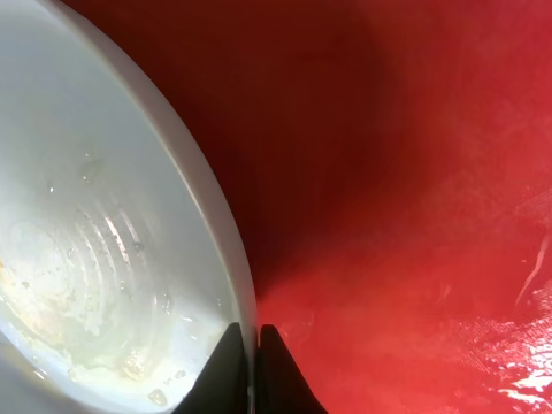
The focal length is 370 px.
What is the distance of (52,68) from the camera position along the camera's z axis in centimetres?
9.7

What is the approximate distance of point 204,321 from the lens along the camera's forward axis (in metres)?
0.110

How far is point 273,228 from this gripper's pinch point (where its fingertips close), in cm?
3.0

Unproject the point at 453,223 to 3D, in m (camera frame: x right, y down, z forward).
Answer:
(0.038, 0.004, 0.083)

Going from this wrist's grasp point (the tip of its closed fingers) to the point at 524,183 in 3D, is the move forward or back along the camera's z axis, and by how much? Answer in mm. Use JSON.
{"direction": "back", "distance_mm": 19}

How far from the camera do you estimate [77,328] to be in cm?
13.4

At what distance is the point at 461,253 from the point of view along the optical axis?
0.085 metres

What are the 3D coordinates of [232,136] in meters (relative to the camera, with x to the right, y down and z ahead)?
(-0.011, -0.018, 0.094)

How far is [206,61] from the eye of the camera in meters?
0.089

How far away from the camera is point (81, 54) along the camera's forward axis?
0.093 m

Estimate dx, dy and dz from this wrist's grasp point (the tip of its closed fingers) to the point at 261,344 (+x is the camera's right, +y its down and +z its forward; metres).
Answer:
(0.004, -0.005, -0.015)

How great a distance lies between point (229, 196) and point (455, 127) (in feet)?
0.183

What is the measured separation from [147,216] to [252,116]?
0.042 metres

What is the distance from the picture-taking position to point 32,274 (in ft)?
0.435

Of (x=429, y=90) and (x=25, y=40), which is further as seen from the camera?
(x=25, y=40)

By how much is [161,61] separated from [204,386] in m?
0.077

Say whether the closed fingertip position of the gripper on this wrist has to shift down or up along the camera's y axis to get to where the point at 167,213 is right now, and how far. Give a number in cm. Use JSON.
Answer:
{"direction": "up", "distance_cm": 3.3}

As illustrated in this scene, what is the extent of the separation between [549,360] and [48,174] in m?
0.142

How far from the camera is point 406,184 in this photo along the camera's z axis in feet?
0.275

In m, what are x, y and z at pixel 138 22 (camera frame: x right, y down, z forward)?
(-0.035, -0.047, 0.092)

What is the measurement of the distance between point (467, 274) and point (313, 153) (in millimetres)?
44

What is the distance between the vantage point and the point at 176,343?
11.8 centimetres
